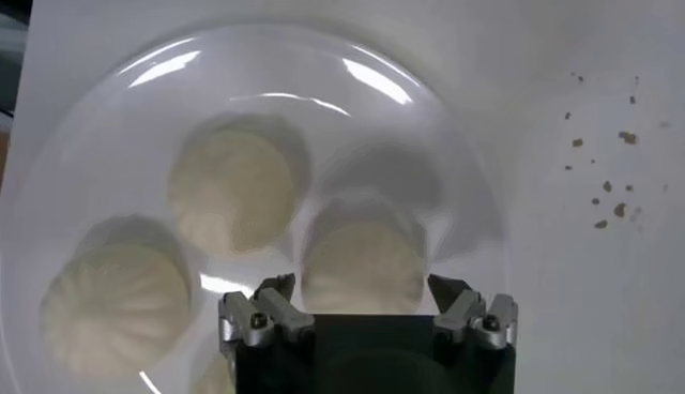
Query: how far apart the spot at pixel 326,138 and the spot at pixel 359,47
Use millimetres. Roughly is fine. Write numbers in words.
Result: Sixty-three millimetres
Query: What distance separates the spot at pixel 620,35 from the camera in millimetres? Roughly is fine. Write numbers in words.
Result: Two hundred seventy-three millimetres
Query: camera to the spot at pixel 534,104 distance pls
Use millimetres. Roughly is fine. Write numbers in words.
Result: Two hundred sixty-seven millimetres
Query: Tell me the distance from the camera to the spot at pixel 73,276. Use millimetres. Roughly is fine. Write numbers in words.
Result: One hundred ninety-four millimetres
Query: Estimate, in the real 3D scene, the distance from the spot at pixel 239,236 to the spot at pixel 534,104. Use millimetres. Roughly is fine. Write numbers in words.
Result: Two hundred thirty-four millimetres
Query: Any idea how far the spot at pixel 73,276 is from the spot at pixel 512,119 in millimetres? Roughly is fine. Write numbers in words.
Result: Three hundred three millimetres
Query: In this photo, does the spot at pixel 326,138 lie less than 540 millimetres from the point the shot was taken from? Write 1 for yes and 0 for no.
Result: 1
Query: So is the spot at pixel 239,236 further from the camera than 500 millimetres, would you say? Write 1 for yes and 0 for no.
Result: 0
